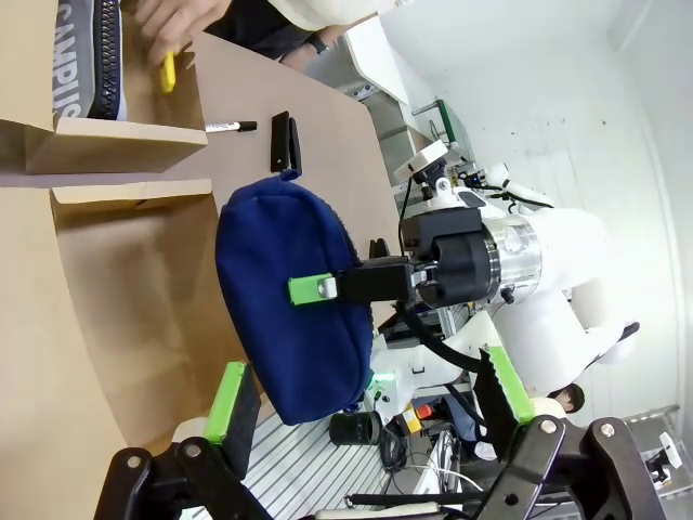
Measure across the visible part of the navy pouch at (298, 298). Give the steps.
True span ≈ 20.6 cm
Opposite edges: (254, 183), (341, 408)
Span in the image = √((341 - 254)² + (408 - 183)²) = 241 px
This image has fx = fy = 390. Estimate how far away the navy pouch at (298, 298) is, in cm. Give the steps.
Depth = focal length · true span / span in the image = 390 · 20.6 / 241 = 33.3 cm
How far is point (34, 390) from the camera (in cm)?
18.4
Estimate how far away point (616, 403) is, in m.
3.031
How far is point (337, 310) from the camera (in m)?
0.339
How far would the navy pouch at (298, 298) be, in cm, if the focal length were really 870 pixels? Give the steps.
Depth = focal length · true span / span in the image = 870 · 20.6 / 241 = 74.4 cm
